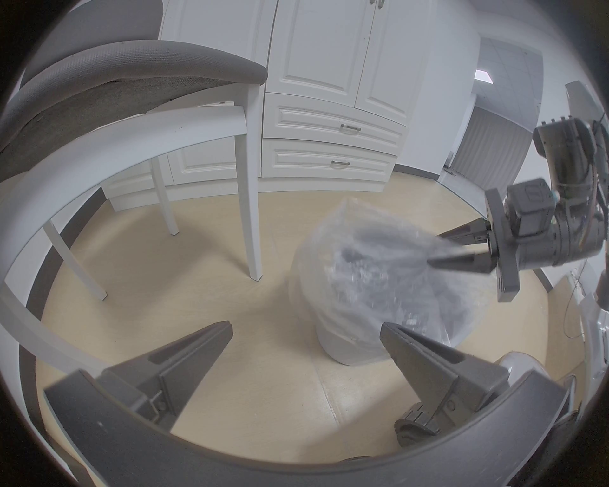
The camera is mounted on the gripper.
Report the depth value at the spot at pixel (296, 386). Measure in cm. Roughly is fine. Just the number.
26
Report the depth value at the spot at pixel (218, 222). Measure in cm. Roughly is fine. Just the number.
58
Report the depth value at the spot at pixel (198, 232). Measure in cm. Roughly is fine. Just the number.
52
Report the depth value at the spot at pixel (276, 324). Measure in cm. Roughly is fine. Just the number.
35
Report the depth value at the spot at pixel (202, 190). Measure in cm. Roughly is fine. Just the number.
67
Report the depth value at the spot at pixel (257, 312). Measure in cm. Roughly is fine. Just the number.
36
